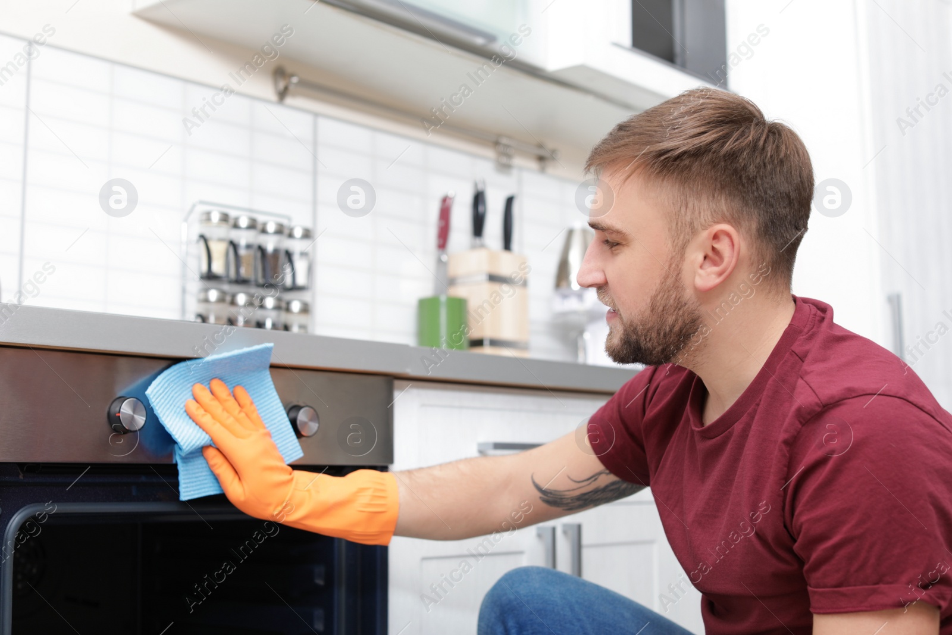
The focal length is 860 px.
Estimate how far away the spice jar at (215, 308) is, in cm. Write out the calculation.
Edge pixels: (213, 288), (213, 323)
Actual span: about 6.2 cm
Apparent span = 323 - 288 = 35 px
Depth = focal length * actual span / apparent span = 860 * 6.2 / 35 = 152.3 cm
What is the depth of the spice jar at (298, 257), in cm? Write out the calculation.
Edge pixels: (300, 225), (296, 289)
Actual span: about 12.3 cm
Apparent span = sqrt((300 - 296)^2 + (289 - 225)^2) = 64 px
Depth = focal length * actual span / apparent span = 860 * 12.3 / 64 = 165.3 cm
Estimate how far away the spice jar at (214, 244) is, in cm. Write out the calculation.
Edge pixels: (216, 210), (210, 279)
Actual span: about 12.2 cm
Apparent span = sqrt((216 - 210)^2 + (279 - 210)^2) = 69 px
Depth = focal length * actual span / apparent span = 860 * 12.2 / 69 = 152.1 cm
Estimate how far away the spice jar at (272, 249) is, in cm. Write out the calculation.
Edge pixels: (273, 219), (270, 285)
Actual span: about 12.3 cm
Apparent span = sqrt((273 - 270)^2 + (285 - 219)^2) = 66 px
Depth = focal length * actual span / apparent span = 860 * 12.3 / 66 = 160.3 cm
